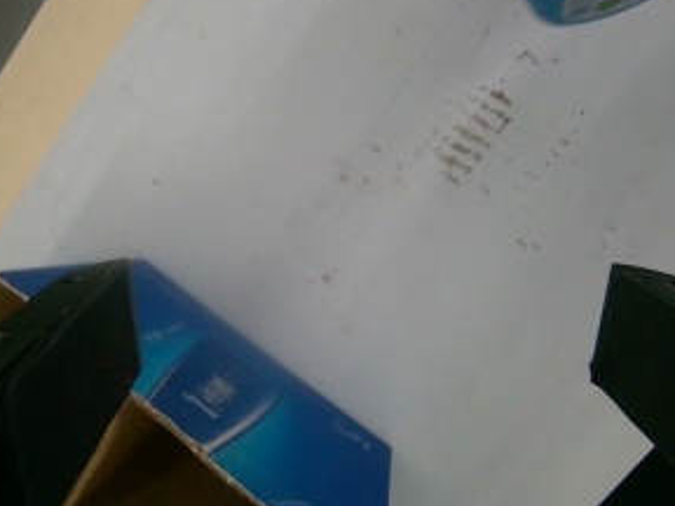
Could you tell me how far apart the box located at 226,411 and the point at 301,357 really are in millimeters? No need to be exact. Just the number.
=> 119
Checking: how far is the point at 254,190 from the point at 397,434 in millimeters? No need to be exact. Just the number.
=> 215
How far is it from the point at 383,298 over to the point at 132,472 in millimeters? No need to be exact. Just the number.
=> 215
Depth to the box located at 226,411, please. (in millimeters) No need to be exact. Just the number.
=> 279
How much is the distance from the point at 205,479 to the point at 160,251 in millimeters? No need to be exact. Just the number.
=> 177
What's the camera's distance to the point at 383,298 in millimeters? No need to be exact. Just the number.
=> 384
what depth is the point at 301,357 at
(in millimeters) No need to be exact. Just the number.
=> 393
